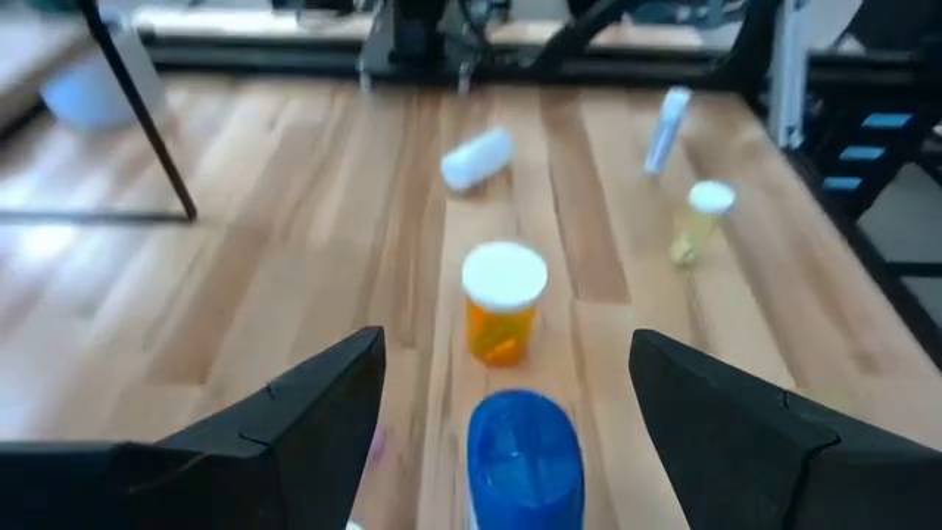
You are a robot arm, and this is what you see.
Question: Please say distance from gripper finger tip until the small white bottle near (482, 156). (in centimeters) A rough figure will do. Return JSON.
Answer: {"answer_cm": 31}

